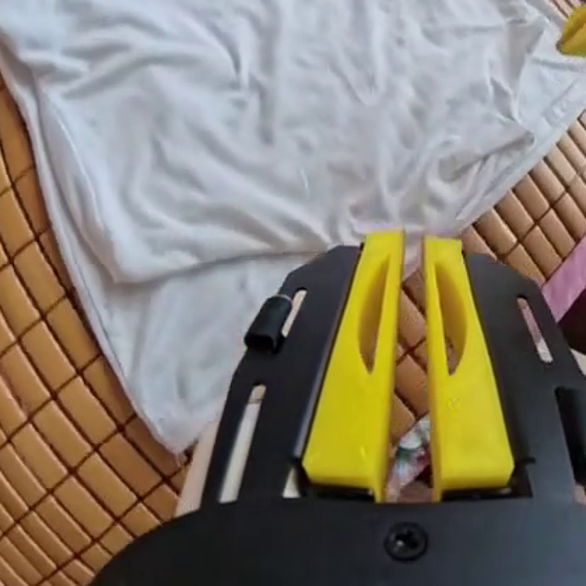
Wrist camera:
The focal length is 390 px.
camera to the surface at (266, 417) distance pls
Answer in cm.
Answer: about 7.7 cm
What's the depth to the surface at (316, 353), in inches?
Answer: about 3.4 in
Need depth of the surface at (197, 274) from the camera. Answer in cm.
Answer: about 26.7 cm
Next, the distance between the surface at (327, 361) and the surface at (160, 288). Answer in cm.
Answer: about 20.4 cm
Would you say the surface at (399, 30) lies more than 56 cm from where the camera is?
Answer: no
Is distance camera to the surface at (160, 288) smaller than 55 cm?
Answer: yes
